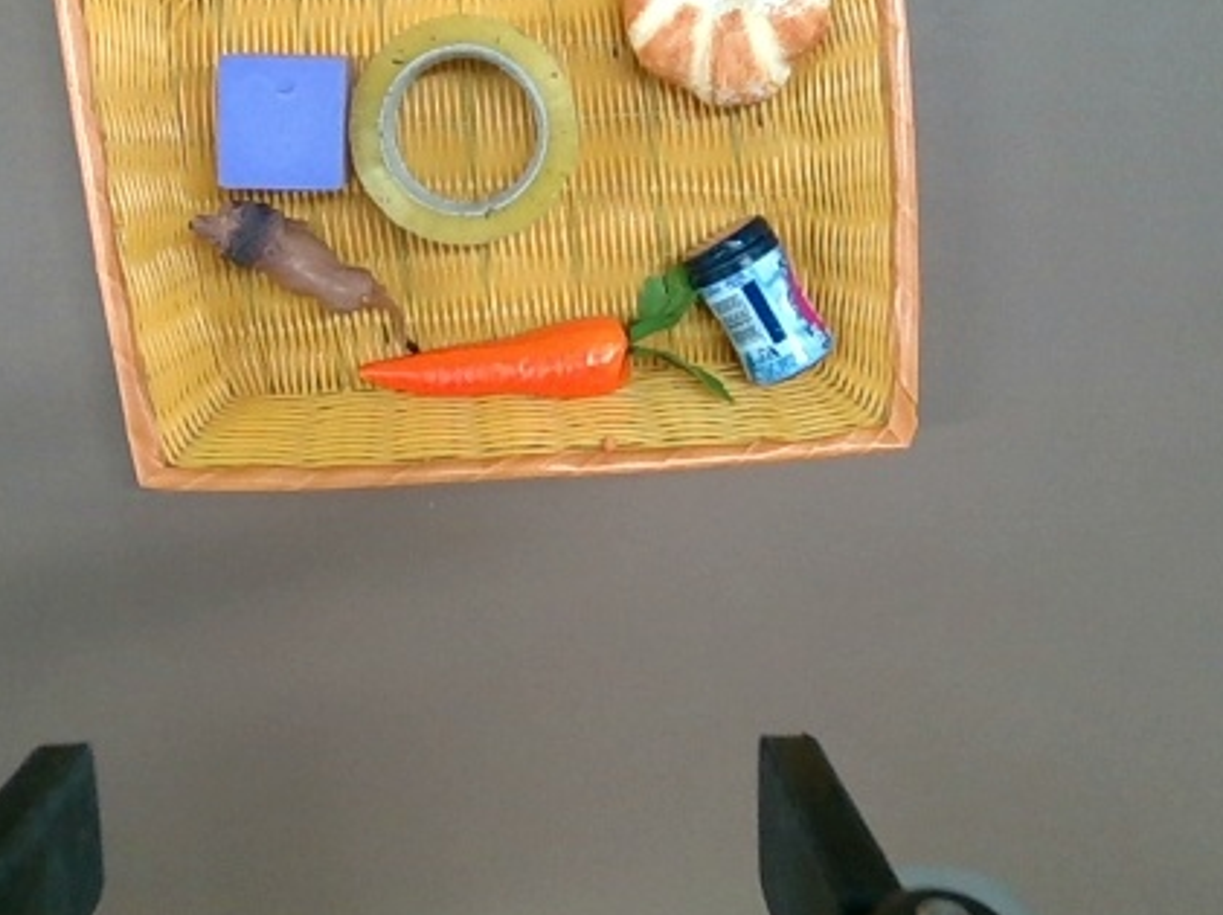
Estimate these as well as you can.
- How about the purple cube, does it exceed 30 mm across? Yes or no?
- yes
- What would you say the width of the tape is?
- approx. 115 mm
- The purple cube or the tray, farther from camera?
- the tray
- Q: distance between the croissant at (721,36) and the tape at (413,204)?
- approx. 171 mm
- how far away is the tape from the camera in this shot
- approx. 565 mm
